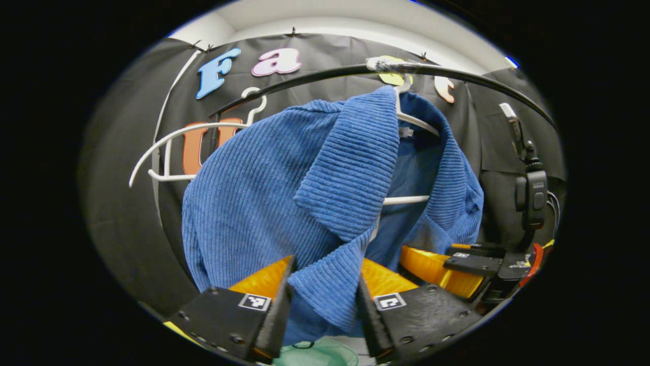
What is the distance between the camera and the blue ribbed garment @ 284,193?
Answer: The distance between the lens and the blue ribbed garment @ 284,193 is 11.1 cm.
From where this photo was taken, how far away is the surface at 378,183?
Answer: The camera depth at the surface at 378,183 is 9.0 cm.
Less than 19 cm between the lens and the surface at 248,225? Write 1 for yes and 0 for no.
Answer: 1
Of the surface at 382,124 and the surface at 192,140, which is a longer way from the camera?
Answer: Of the pair the surface at 382,124 and the surface at 192,140, the one farther out is the surface at 192,140.
